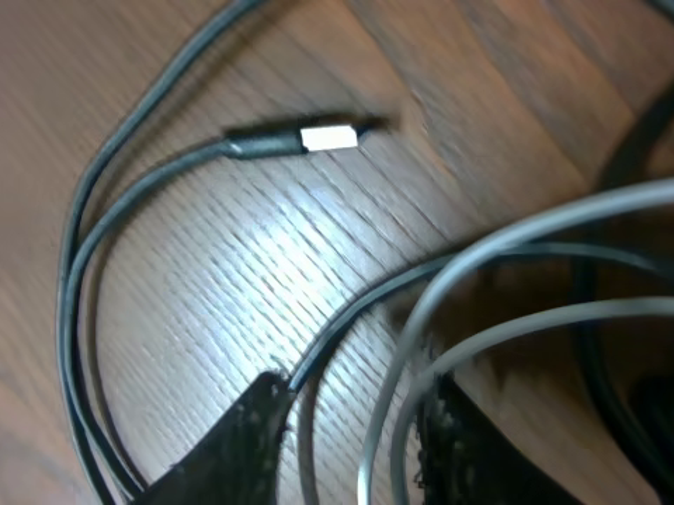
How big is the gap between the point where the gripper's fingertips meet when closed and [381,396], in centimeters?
2.8

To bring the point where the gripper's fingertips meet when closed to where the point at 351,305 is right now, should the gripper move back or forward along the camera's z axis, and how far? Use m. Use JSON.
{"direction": "forward", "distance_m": 0.023}

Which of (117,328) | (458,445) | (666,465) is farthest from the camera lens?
(117,328)

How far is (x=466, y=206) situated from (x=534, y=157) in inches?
0.68

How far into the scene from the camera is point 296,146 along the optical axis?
10.2 centimetres

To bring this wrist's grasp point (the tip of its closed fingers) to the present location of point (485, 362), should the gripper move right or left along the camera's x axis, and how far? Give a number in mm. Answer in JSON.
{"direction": "right", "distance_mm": 35}

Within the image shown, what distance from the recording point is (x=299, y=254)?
12.2 centimetres

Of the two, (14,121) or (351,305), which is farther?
(14,121)

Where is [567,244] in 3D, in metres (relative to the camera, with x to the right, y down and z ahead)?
(0.048, -0.002, 0.093)

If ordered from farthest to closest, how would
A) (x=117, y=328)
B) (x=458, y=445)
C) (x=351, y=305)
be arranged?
(x=117, y=328) → (x=351, y=305) → (x=458, y=445)

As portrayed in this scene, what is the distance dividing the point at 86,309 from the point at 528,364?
14.4 centimetres

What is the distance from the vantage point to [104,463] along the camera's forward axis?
0.549 feet

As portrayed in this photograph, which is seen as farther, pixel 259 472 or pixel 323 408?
pixel 323 408

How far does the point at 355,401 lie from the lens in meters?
0.12

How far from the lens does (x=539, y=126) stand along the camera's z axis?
94 mm

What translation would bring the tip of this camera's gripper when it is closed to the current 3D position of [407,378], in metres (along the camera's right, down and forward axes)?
(0.018, -0.002, 0.021)

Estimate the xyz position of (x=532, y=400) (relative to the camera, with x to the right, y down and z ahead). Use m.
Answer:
(0.046, 0.034, 0.105)

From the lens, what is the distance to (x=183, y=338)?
145mm

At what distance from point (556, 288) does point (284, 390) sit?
0.08 m

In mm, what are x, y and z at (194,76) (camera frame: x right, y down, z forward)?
(-39, -48, 124)

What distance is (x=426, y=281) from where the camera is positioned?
0.11m

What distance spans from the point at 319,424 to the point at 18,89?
14.7 centimetres

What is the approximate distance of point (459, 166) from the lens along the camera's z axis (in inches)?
4.00

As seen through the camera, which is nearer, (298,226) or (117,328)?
(298,226)

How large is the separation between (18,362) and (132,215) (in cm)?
9.4

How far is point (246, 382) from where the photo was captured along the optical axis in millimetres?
138

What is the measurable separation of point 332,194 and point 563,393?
7.1cm
